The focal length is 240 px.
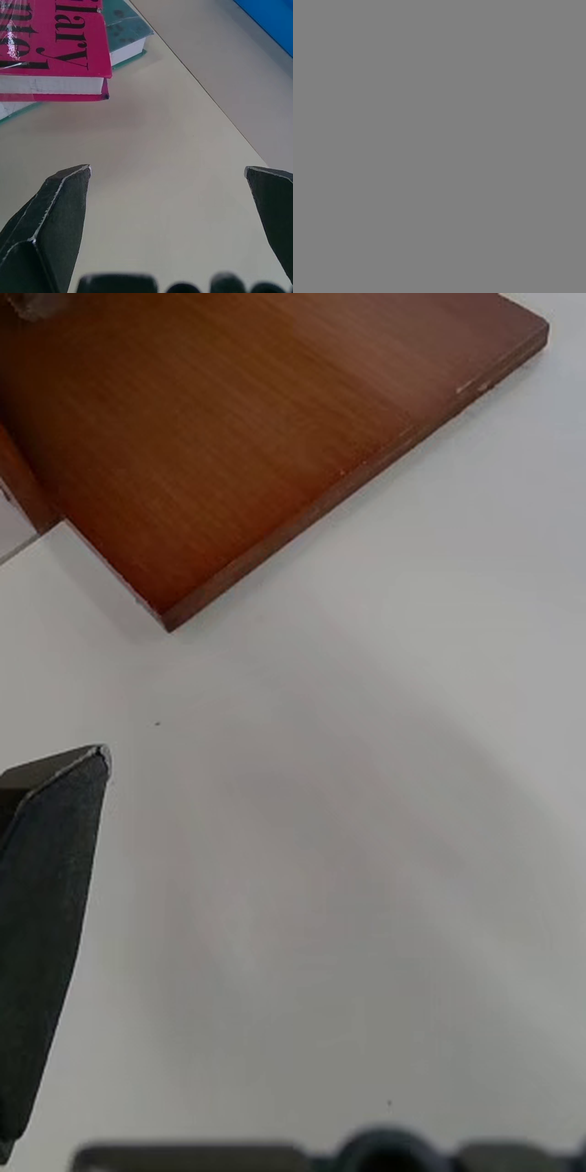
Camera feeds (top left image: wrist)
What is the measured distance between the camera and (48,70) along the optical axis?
17.4 cm

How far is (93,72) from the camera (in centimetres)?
18.3

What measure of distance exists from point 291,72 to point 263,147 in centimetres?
15.4

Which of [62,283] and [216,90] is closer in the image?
[62,283]

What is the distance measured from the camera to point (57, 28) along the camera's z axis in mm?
192

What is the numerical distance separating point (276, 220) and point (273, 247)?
0.033 ft

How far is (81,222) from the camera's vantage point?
8.7 centimetres

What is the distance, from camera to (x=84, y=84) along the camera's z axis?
0.189 metres

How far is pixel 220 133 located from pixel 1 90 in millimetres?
213

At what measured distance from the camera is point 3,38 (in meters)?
0.175

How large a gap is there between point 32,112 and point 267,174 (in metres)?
0.203

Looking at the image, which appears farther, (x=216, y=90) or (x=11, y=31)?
(x=216, y=90)

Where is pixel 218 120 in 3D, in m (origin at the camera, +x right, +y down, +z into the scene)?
(0.084, -0.030, 0.279)

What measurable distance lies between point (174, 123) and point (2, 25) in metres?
0.172

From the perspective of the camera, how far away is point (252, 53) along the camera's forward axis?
13.62 inches

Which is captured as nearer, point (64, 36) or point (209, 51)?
point (64, 36)

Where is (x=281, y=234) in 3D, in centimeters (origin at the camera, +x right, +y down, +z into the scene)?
(4.4, 2.9, 7.7)

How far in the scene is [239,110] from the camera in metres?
0.294

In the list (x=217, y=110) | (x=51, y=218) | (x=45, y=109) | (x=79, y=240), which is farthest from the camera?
(x=217, y=110)

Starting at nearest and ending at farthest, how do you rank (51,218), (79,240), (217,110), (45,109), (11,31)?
(51,218) → (79,240) → (11,31) → (45,109) → (217,110)

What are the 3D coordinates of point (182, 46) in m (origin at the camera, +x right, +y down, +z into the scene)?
(0.047, -0.131, 0.314)

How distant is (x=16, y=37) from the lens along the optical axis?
0.178 metres

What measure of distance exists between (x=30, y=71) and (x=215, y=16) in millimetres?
299
